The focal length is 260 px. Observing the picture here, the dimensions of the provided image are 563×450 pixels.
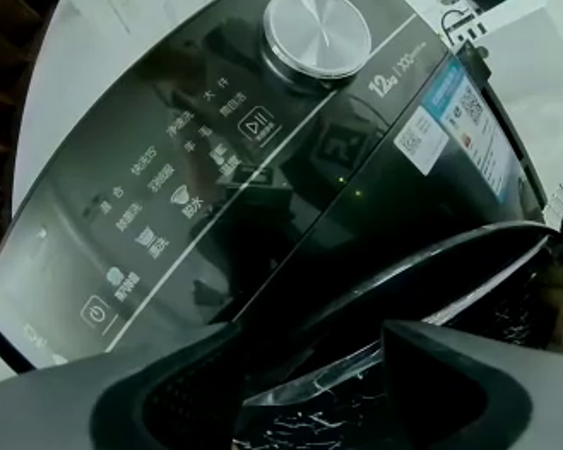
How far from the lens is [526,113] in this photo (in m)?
1.44

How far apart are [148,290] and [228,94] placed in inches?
4.67

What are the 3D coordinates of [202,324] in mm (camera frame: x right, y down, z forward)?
(-46, 57, 146)

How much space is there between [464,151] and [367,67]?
0.335ft

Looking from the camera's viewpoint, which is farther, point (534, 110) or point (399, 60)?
point (534, 110)

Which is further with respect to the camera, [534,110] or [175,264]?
[534,110]

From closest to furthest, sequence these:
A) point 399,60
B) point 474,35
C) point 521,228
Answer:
1. point 521,228
2. point 399,60
3. point 474,35

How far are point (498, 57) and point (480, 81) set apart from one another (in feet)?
4.52

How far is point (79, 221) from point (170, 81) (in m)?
0.09

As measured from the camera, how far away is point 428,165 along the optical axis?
161 mm

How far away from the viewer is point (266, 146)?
0.14m

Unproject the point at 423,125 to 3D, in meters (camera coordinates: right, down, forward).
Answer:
(0.101, -0.071, 0.159)

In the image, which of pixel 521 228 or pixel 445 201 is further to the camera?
pixel 445 201

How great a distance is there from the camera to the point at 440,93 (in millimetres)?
162

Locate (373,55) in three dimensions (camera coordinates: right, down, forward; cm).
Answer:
(6.2, -11.8, 15.0)

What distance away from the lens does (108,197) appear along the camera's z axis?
0.13 meters

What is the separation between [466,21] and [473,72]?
1.35m

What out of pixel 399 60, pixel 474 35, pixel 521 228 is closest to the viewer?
pixel 521 228

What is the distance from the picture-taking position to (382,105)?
0.15 meters

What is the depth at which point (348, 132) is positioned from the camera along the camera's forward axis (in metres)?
0.15

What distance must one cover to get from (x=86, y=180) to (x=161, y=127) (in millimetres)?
52

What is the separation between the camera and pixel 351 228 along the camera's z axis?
0.504ft

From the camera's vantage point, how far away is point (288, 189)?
5.74 inches
